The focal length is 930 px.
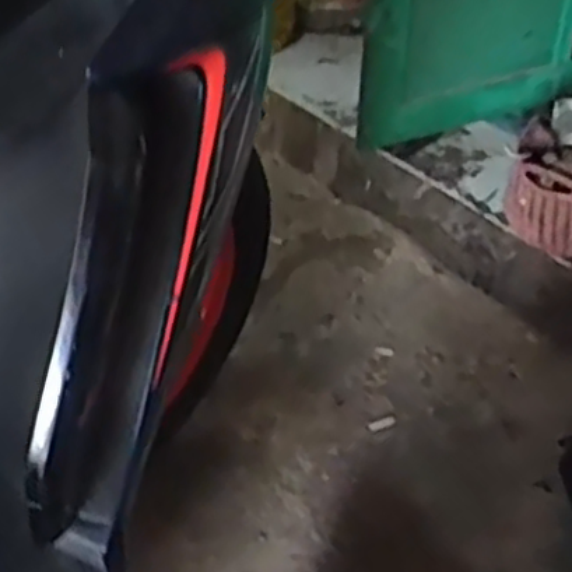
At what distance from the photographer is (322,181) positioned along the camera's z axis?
5.208 feet

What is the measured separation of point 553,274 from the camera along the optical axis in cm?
128.0

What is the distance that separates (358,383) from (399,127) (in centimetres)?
36.1

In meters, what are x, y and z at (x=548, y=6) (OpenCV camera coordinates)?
(0.375, -0.402, 1.352)

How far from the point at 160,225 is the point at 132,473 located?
0.390 ft

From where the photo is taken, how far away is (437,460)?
1131mm

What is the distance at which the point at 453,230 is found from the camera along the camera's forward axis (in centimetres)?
137.0

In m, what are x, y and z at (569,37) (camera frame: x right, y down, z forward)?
(0.415, -0.368, 1.396)

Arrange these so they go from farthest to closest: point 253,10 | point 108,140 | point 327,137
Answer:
point 327,137, point 253,10, point 108,140

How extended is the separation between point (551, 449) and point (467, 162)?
489 mm

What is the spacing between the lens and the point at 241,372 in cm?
119.7

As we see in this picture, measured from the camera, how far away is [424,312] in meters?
1.309

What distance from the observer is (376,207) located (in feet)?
4.944

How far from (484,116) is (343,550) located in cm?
79.5

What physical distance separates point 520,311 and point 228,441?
1.545 ft

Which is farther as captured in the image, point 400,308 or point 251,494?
point 400,308

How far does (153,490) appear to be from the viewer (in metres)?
1.031

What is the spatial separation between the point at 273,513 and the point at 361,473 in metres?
0.118

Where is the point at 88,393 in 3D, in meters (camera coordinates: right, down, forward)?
(-0.081, 0.045, 0.380)

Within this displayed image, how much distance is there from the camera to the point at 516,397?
47.64 inches

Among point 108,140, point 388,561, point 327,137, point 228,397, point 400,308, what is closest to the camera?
point 108,140

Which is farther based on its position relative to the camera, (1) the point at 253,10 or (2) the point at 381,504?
(2) the point at 381,504

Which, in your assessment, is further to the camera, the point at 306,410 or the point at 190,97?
the point at 306,410
